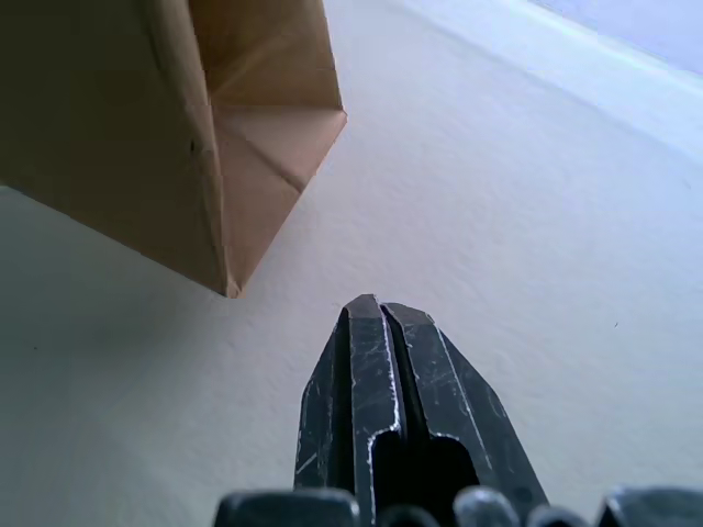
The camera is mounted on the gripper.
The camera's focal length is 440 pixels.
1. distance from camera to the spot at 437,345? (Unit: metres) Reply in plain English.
The spot at 437,345 has a depth from the camera of 0.073 m.
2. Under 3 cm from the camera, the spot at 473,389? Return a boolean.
false
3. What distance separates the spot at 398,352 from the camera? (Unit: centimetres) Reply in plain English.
The distance between the lens and the spot at 398,352 is 7.3 cm.
